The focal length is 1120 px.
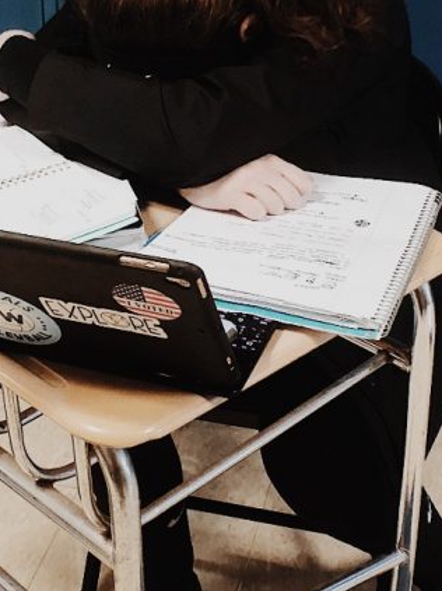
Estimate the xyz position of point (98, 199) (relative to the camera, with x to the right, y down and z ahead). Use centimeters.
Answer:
(-13, -10, 120)

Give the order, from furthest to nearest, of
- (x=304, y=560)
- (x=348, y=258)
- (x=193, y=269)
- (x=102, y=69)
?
1. (x=304, y=560)
2. (x=102, y=69)
3. (x=348, y=258)
4. (x=193, y=269)

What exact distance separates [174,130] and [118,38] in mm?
143

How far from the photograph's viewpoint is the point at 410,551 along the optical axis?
1429mm

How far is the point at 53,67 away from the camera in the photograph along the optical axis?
134cm

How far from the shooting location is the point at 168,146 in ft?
4.10

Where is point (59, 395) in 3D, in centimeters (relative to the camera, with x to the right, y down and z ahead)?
(-14, 9, 99)

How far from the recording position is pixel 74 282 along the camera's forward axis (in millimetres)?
901

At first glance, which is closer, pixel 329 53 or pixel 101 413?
pixel 101 413

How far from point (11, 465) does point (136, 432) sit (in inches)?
10.9

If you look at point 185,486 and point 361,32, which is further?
point 361,32

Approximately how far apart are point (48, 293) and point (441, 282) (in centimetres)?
71

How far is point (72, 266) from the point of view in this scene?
2.91 ft

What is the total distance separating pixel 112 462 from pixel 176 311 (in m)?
0.18

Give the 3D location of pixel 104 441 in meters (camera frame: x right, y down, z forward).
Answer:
(-0.10, 0.12, 0.94)

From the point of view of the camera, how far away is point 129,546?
3.40ft

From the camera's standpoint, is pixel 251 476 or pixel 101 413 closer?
pixel 101 413

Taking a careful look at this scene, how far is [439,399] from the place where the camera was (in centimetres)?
150

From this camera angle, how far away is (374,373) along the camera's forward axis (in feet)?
4.61

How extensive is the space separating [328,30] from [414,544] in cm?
65

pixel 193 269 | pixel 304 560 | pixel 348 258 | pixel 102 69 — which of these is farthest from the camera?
pixel 304 560

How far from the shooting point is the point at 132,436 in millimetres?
939

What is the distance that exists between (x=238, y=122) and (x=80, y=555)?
0.96 m
